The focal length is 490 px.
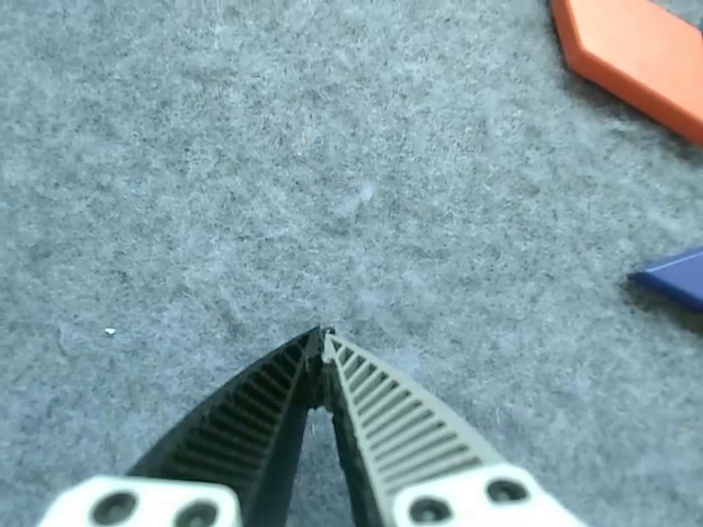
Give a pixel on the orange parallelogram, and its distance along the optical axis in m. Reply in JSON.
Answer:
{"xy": [633, 56], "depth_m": 0.139}

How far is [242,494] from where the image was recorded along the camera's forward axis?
0.256 feet

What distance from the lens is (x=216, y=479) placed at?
0.081 metres

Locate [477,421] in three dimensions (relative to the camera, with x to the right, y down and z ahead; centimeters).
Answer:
(3.3, 4.1, 13.4)

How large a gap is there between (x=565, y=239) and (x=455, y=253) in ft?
0.102

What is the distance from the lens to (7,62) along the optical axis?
0.518 feet

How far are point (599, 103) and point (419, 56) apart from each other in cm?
5.5

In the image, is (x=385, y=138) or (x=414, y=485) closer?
(x=414, y=485)

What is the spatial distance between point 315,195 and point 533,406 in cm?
8.5

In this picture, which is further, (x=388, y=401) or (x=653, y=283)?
(x=653, y=283)

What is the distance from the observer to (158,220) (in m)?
0.147

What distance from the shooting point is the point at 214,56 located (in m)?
0.155

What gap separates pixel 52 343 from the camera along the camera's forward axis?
0.143 meters

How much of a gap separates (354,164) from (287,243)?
31 mm

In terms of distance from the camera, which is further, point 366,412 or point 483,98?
point 483,98

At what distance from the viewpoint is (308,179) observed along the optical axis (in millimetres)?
147

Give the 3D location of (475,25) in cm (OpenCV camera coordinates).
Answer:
(3.7, -7.4, 15.3)

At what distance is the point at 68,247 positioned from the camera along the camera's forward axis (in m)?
0.147

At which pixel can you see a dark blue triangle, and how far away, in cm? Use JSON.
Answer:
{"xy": [674, 278], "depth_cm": 12.9}
